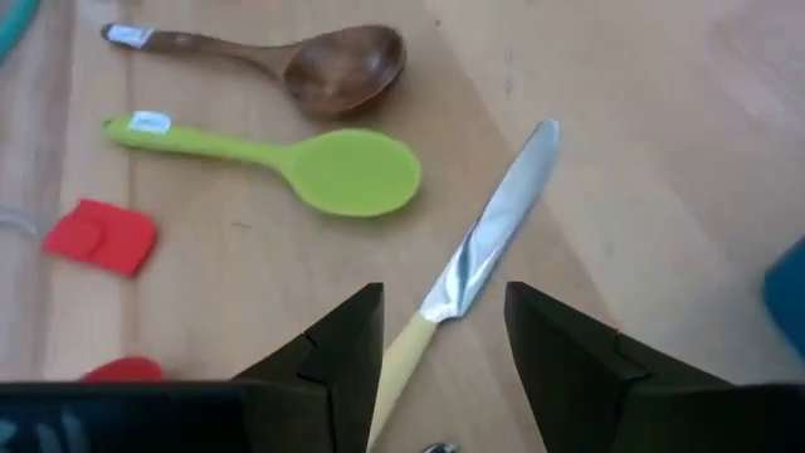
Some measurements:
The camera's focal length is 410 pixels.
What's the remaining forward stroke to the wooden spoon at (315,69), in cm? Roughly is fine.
13cm from the fingertips.

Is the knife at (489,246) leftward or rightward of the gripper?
Confirmed: right.

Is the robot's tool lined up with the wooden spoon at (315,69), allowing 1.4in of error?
no

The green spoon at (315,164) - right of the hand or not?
no

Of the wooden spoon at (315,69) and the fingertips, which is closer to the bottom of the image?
The fingertips are closer to the bottom edge than the wooden spoon at (315,69).

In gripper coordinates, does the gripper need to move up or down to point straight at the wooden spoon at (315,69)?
It's up.

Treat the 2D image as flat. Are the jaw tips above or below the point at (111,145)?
In the 2D image, the jaw tips are below the point at (111,145).

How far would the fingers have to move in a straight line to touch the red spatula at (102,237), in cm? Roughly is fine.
approx 19cm

